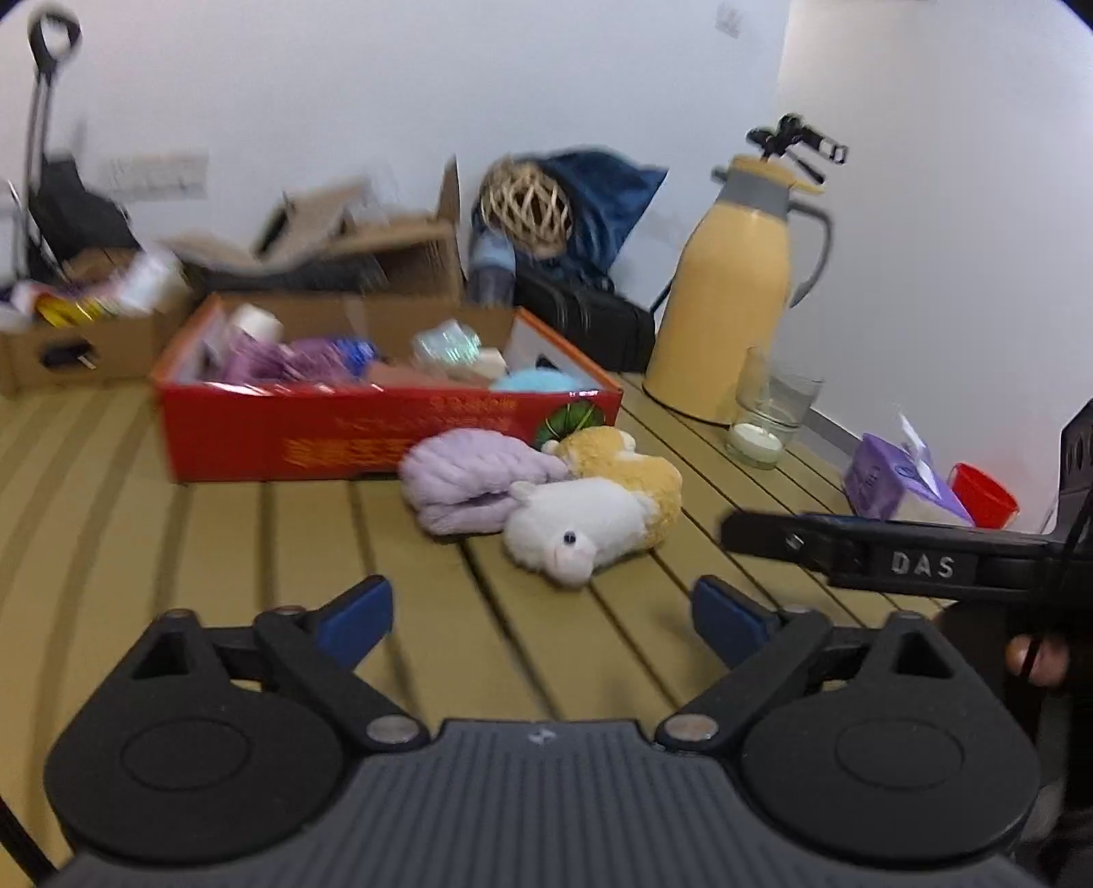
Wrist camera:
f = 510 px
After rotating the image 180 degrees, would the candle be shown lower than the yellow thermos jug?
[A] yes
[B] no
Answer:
B
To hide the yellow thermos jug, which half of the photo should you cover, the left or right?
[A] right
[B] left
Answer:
A
